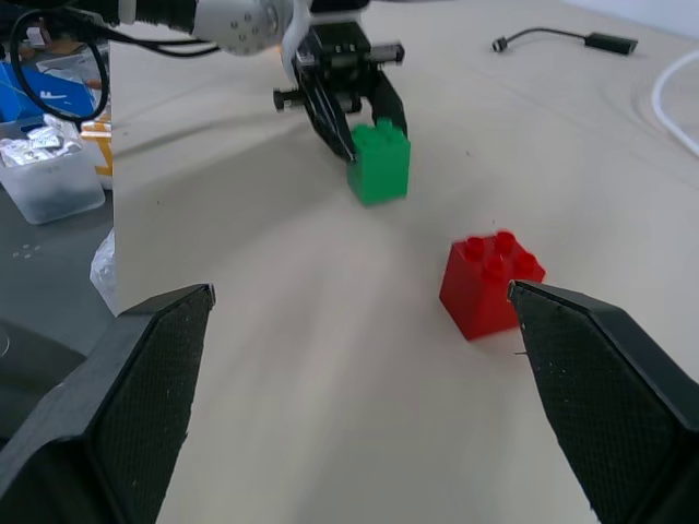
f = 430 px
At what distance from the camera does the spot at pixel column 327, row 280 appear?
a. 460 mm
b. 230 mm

b. 230 mm

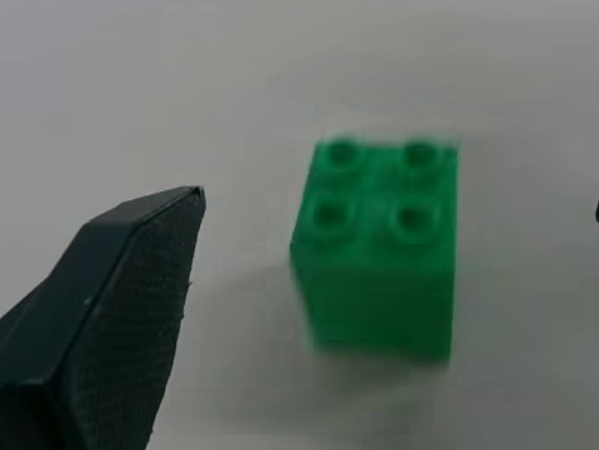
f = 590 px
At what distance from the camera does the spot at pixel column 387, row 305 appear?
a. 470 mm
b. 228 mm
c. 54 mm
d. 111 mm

d. 111 mm

